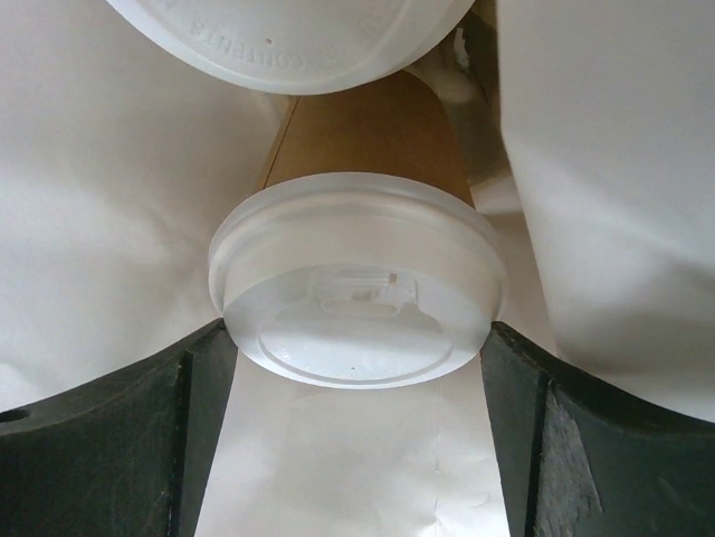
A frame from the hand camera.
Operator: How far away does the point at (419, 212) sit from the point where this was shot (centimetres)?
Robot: The point at (419, 212) sits 11.7 centimetres from the camera.
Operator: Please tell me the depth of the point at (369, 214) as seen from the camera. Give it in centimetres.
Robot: From where the picture was taken, the point at (369, 214) is about 11.5 centimetres away.
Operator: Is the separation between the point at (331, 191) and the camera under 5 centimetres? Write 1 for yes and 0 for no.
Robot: 0
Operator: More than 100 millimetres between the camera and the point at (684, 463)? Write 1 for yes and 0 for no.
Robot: 0
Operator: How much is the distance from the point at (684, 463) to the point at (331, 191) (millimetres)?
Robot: Going straight from the point at (684, 463) to the point at (331, 191) covers 88 millimetres.
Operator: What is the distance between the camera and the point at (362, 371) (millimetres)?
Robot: The distance between the lens and the point at (362, 371) is 148 millimetres.
